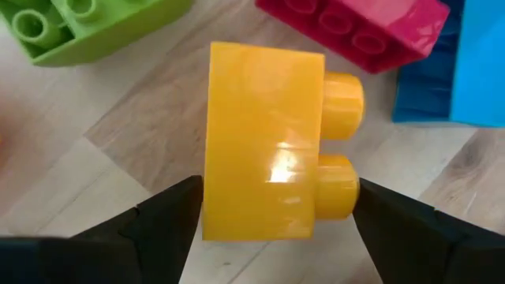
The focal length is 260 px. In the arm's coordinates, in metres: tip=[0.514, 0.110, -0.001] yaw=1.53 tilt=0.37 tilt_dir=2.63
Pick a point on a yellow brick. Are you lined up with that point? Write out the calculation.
Yellow brick: pixel (272, 142)
Spot straight below the gripper: (277, 186)
Offset right in the picture: about -0.009 m
Offset up in the picture: about 0.019 m
Picture right, in the arm's axes = (cos(yaw), sin(yaw)) = (cos(1.53), sin(1.53)) = (0.041, 0.999)
Picture up, in the arm's axes = (-sin(yaw), cos(yaw)) = (-0.999, 0.041)
Move = offset right * picture right + offset up * picture up = -0.009 * (0.041, 0.999) + 0.019 * (-0.999, 0.041) = (-0.019, -0.008) m
Goal = tip + move = (0.514, 0.110) + (-0.019, -0.008) = (0.495, 0.102) m
Distance to move = sqrt((-0.019)^2 + (-0.008)^2) = 0.021 m
Lined up (within 0.02 m)? 0.021 >= 0.02, so no
